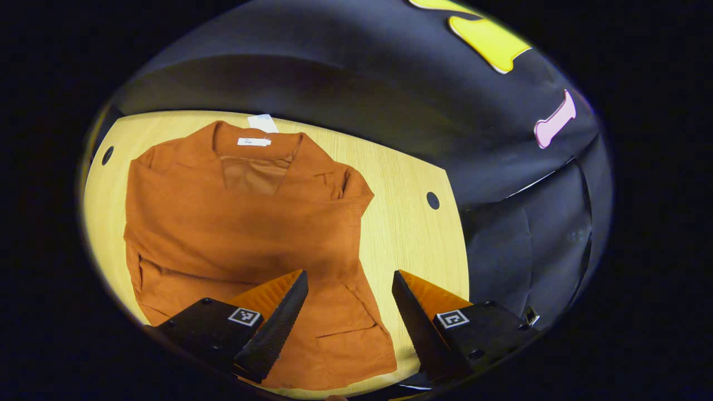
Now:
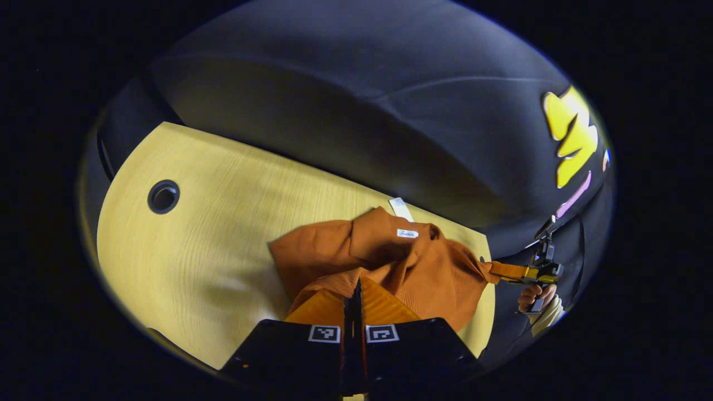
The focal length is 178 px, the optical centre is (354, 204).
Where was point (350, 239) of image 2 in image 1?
[177, 149]
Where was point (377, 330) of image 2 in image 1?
on the gripper
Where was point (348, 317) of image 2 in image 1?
on the gripper
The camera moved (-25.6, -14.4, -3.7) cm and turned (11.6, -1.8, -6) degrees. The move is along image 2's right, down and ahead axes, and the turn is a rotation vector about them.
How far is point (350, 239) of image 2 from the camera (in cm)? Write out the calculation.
Same point in image 1: (177, 149)
Lens distortion: too large to triangulate
Estimated depth: about 23.2 cm
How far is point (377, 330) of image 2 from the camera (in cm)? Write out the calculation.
Same point in image 1: it moves with the camera, so can't triangulate
Estimated depth: about 6.1 cm
